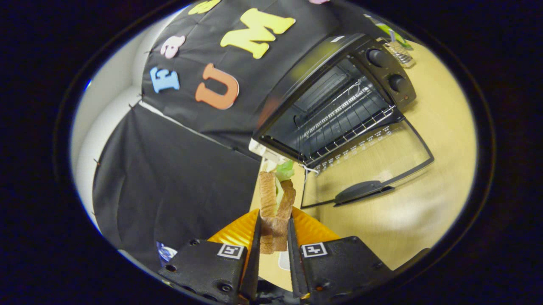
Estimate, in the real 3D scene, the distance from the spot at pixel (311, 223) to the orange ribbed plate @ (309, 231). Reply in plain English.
Estimated: 0.5 inches.

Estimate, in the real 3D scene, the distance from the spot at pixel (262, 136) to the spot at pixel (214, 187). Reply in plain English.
Estimated: 29.0 inches.

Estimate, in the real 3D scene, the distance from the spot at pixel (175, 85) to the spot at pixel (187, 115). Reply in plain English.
Estimated: 12.0 inches.

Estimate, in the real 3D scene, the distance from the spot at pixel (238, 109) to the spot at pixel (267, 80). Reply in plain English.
Estimated: 10.6 inches.

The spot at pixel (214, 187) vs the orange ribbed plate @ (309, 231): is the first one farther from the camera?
yes

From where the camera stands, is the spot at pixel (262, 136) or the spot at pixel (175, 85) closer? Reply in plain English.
The spot at pixel (262, 136) is nearer the lens.

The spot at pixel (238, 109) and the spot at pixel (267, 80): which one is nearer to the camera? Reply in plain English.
The spot at pixel (267, 80), by the look of it.

